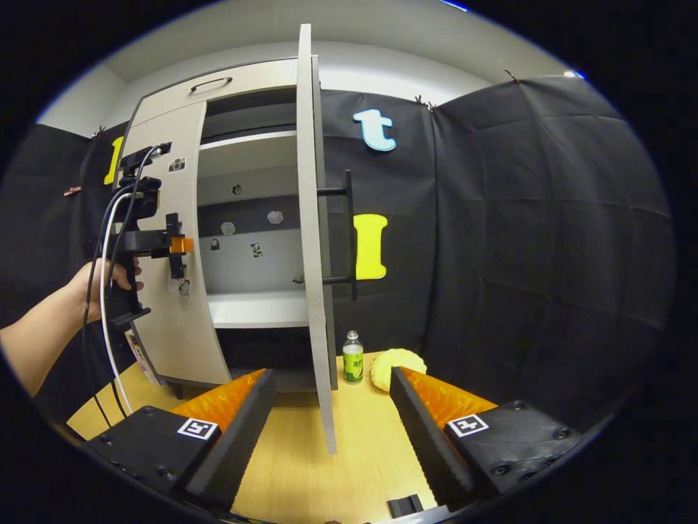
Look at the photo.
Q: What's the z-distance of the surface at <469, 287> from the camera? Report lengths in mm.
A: The surface at <469, 287> lies at roughly 789 mm from the camera.
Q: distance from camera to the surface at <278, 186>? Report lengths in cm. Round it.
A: The surface at <278, 186> is at a depth of 65 cm.
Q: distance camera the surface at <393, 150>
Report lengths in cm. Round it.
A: The distance from the camera to the surface at <393, 150> is 82 cm.
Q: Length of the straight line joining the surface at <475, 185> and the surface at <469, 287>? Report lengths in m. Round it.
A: The real-world distance between the surface at <475, 185> and the surface at <469, 287> is approximately 0.43 m.
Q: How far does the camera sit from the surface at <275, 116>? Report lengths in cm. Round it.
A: Relative to the camera, the surface at <275, 116> sits at a depth of 55 cm.
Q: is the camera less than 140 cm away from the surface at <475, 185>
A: Yes
